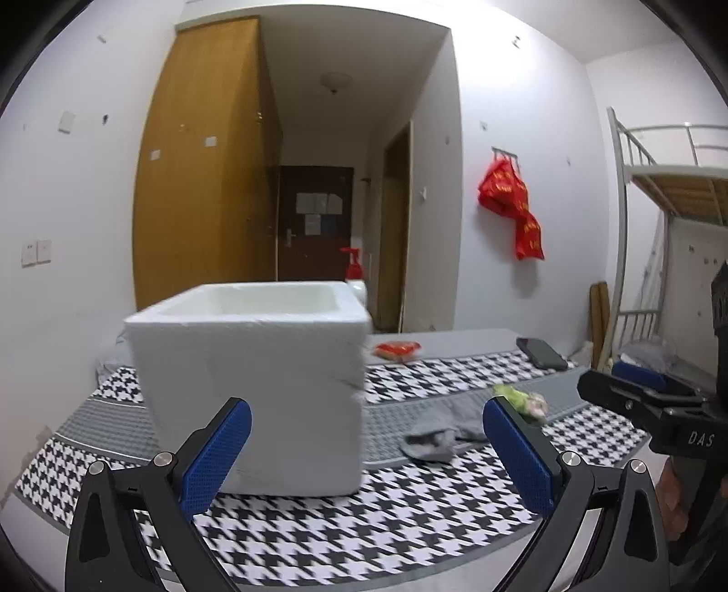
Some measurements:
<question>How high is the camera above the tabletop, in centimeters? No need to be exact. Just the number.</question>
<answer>21</answer>
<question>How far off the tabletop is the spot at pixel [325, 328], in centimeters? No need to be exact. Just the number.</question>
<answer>16</answer>
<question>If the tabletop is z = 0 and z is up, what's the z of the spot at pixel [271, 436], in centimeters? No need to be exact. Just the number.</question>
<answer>8</answer>
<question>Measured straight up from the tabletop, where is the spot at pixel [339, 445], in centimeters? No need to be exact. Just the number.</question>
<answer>7</answer>
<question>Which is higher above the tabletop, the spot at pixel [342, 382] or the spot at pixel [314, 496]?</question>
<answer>spot at pixel [342, 382]</answer>
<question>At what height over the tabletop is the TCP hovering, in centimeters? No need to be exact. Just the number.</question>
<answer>14</answer>
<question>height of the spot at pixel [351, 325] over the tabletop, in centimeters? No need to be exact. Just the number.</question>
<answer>16</answer>
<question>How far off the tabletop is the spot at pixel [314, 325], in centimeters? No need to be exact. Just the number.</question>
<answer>16</answer>
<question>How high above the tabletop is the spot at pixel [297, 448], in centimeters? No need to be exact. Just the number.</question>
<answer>6</answer>
